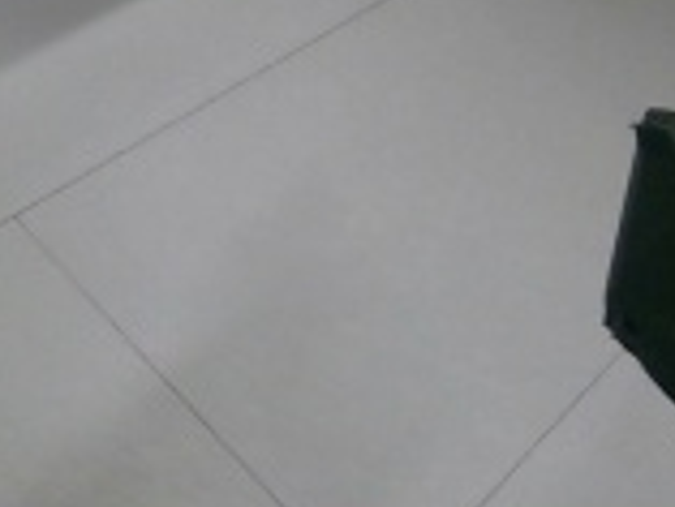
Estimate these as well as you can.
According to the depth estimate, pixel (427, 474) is 16.2 cm from the camera.
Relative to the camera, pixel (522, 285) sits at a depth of 19.1 cm.
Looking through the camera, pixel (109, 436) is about 14.9 cm away.
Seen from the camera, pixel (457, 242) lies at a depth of 19.3 cm.
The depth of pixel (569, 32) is 24.1 cm.
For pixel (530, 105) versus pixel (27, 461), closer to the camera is pixel (27, 461).
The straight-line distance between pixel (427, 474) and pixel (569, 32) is 12.8 cm.
